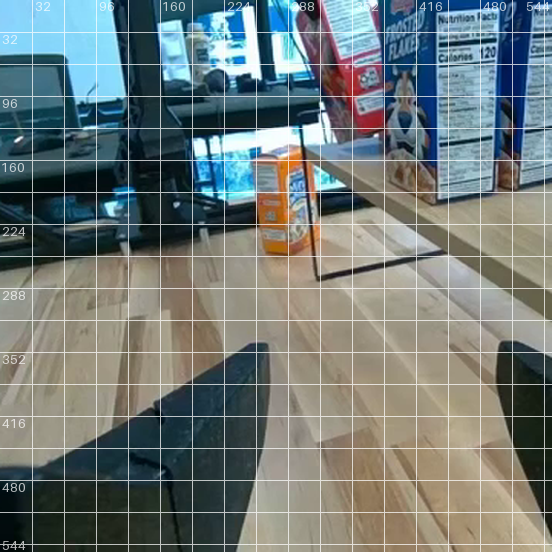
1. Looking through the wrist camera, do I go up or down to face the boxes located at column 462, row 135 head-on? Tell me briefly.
The gripper should go up.
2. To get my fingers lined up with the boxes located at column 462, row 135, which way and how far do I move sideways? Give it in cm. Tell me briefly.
For the boxes located at column 462, row 135: 5.7 centimetres right.
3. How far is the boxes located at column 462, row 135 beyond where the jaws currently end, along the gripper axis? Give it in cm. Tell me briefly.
19.1 centimetres.
